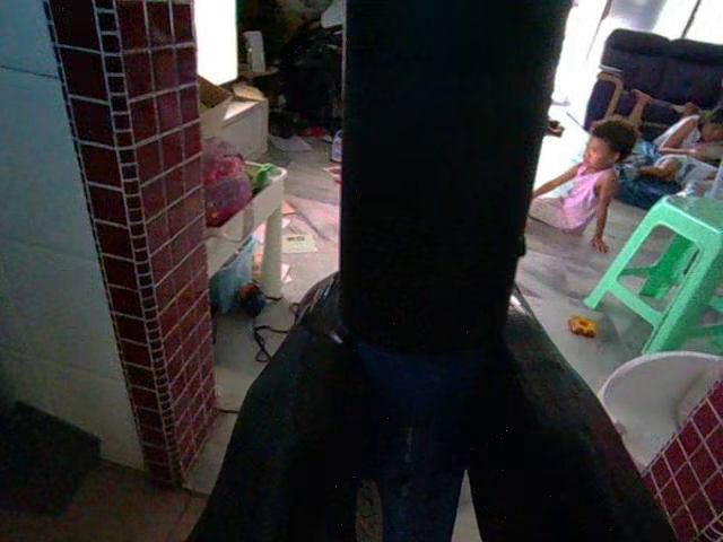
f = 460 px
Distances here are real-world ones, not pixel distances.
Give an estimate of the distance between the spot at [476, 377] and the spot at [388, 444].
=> 1.7cm
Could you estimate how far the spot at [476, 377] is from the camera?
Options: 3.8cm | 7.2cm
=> 7.2cm
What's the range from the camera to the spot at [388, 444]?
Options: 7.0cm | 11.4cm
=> 7.0cm
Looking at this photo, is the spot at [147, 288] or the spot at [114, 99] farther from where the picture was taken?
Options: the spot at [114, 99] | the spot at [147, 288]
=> the spot at [147, 288]
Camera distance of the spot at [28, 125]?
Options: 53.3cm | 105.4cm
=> 53.3cm
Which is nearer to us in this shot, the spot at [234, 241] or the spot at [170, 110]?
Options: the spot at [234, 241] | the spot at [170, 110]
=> the spot at [170, 110]
